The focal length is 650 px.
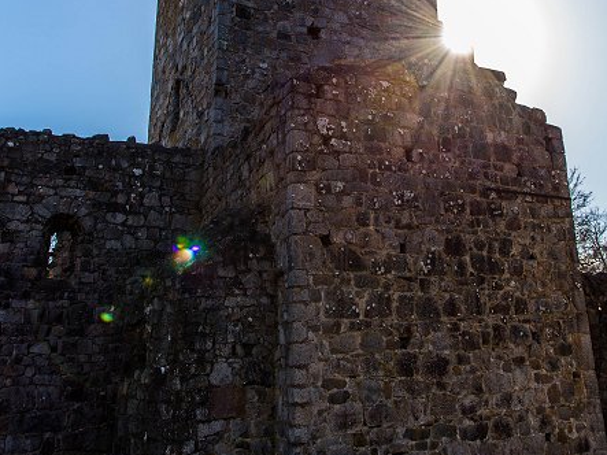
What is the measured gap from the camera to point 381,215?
22.8 ft

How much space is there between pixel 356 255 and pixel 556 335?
109 inches

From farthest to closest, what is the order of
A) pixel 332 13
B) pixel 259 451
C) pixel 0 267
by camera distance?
pixel 332 13 > pixel 0 267 > pixel 259 451

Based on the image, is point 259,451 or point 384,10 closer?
point 259,451

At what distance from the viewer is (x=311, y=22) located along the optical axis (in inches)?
475

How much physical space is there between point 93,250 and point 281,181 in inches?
147

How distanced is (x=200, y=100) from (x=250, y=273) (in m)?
5.79

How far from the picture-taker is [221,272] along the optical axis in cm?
658

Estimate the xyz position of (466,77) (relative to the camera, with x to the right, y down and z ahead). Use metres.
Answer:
(2.05, -1.89, 7.90)

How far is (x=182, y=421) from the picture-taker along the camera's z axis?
6199mm

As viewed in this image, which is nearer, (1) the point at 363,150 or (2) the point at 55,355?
(1) the point at 363,150

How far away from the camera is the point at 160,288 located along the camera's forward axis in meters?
6.63

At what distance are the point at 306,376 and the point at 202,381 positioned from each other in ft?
3.20

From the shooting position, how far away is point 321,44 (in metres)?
12.1

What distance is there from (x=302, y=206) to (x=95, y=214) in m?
4.07

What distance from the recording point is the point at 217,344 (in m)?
6.44

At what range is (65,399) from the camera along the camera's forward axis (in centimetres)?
872

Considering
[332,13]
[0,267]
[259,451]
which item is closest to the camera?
[259,451]

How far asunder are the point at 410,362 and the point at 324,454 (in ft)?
4.13

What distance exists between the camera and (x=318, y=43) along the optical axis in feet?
39.6

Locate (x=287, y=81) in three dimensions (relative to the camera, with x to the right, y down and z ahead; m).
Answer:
(-0.17, -1.60, 6.92)

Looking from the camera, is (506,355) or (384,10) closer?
(506,355)

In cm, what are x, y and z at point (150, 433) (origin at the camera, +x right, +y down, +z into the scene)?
(-139, 185, 627)
